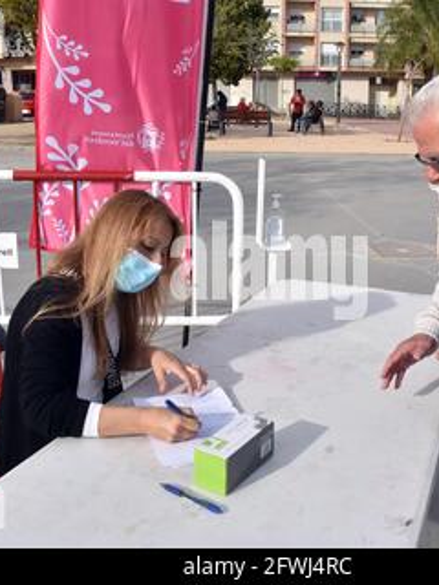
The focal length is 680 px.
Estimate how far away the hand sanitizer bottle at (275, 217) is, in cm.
407.0
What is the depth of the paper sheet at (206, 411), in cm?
187.8
